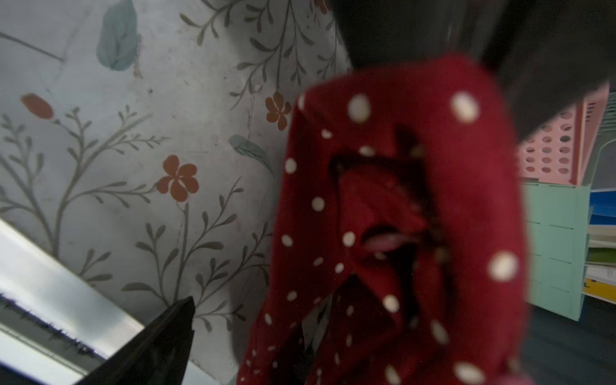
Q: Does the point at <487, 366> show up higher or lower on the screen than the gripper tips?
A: lower
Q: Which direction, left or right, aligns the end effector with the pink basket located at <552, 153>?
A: right
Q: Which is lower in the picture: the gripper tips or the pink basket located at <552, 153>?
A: the gripper tips
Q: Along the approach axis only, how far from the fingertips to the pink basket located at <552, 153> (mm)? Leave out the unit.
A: 226
